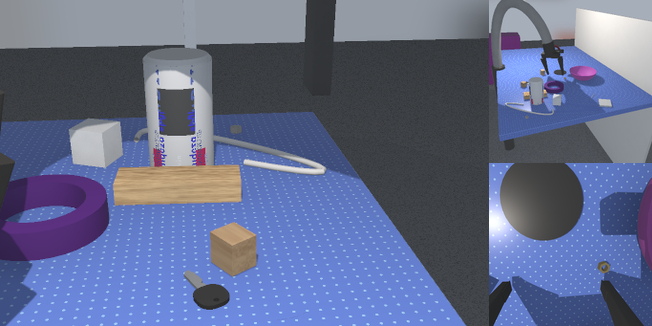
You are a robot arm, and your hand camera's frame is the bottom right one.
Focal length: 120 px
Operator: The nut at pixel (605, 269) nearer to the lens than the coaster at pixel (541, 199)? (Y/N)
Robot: N
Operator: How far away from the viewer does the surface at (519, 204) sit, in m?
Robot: 0.123 meters from the camera.
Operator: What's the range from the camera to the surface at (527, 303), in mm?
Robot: Close to 150 millimeters.
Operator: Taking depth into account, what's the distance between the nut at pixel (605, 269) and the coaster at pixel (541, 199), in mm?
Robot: I'd say 114 millimeters.
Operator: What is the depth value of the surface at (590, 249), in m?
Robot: It's roughly 0.153 meters from the lens.
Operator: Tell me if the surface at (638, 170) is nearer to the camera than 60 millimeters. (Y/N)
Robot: N
